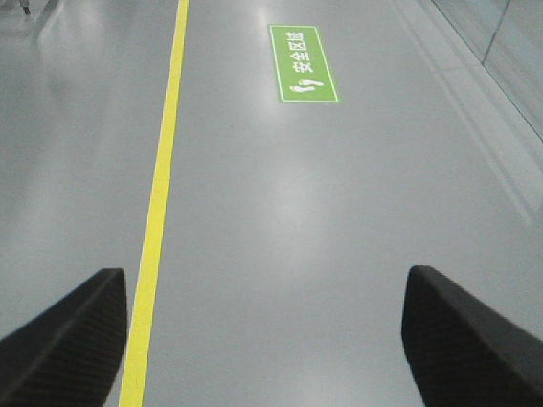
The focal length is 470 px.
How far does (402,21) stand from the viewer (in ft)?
8.88

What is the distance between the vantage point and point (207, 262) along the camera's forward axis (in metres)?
1.41

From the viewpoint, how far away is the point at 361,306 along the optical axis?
1.35 m

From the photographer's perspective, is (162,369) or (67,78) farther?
(67,78)

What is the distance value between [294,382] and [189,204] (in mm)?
666

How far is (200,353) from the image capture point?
3.979 feet

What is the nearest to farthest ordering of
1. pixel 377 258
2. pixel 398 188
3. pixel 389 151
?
1. pixel 377 258
2. pixel 398 188
3. pixel 389 151

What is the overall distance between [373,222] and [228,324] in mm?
603

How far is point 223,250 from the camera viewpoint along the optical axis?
1.45m

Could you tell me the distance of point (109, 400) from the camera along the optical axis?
977 millimetres

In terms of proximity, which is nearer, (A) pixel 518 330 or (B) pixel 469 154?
(A) pixel 518 330

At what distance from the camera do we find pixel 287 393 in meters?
1.16

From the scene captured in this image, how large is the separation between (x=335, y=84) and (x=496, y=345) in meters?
2.18

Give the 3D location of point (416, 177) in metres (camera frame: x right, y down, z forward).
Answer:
(0.534, -0.096, 1.758)

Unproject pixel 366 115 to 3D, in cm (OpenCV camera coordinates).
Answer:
(40.4, -37.7, 201.3)

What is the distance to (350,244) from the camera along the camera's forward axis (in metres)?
1.50

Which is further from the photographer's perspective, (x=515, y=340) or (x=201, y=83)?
(x=201, y=83)

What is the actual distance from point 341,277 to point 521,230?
67.4 cm

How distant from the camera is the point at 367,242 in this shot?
1.52 meters

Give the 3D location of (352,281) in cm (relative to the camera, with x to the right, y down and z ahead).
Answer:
(23.9, 22.7, 140.6)

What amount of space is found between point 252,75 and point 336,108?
1.427ft

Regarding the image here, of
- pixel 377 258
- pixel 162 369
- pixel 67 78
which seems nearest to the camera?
pixel 162 369

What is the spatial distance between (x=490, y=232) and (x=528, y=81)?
952mm
